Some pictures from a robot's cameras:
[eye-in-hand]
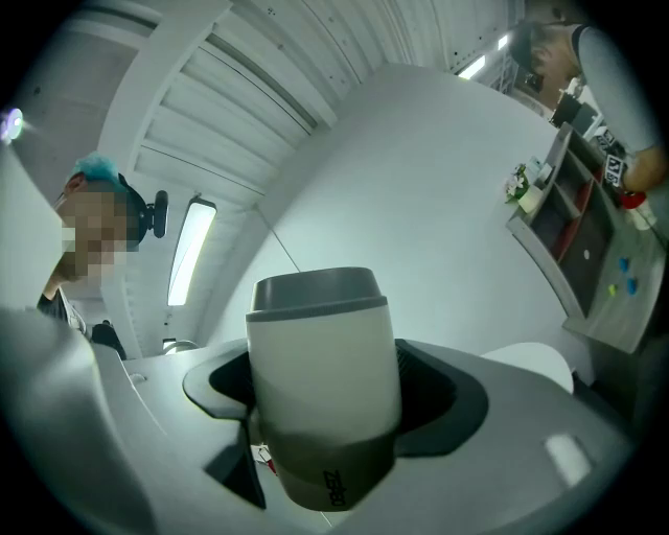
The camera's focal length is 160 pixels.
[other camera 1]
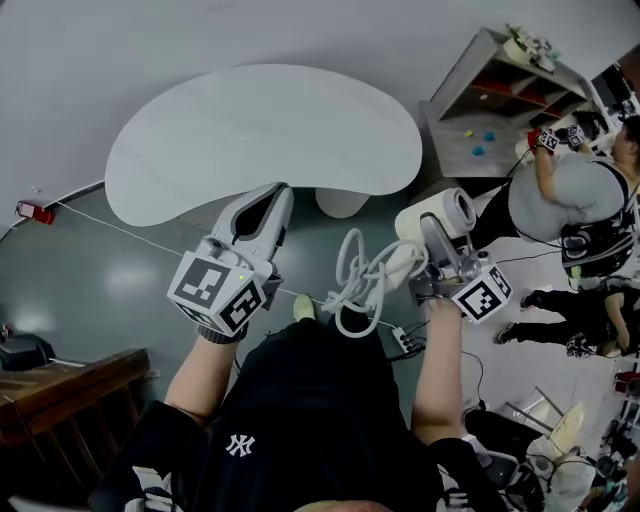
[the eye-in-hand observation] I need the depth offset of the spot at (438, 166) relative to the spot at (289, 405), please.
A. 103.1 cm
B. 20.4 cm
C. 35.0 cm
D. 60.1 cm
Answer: D.
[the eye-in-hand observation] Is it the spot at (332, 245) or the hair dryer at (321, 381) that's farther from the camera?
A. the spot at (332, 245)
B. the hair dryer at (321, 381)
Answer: A.
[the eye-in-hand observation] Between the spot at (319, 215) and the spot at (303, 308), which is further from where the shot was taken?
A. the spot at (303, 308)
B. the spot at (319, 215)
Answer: B.
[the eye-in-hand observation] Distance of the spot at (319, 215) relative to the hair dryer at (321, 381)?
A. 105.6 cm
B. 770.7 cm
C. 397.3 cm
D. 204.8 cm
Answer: A.
